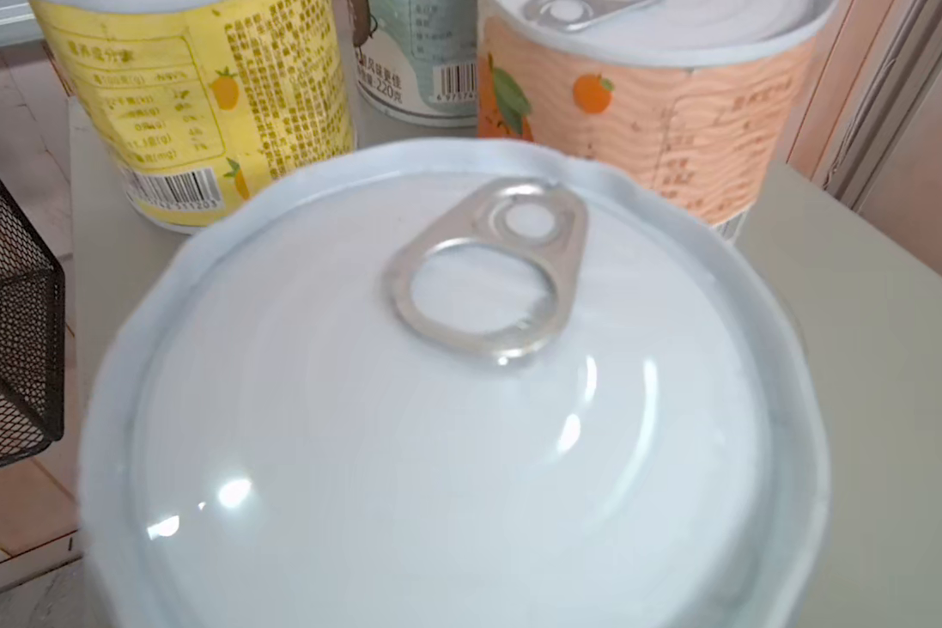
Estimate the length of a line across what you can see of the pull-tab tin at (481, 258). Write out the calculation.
Physical size ≈ 2.2 cm
Edges: (416, 237), (575, 290)
Size in pixels = √((575 − 416)² + (290 − 237)²) = 168 px
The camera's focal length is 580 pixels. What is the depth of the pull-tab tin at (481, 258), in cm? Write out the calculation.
Depth = focal length × physical size / size in pixels = 580 × 2.2 / 168 = 7.6 cm
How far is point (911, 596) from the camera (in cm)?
10.5
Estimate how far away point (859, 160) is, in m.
0.654
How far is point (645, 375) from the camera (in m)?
0.066
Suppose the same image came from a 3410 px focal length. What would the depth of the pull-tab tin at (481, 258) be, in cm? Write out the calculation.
Depth = focal length × physical size / size in pixels = 3410 × 2.2 / 168 = 44.7 cm
